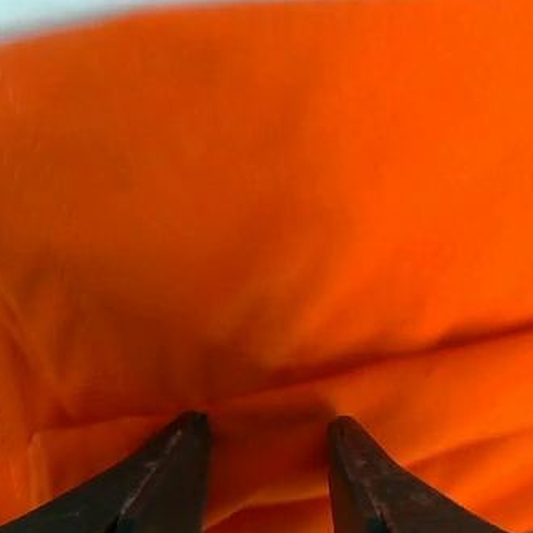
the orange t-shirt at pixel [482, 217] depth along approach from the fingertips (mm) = 34
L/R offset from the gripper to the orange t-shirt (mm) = right by 51
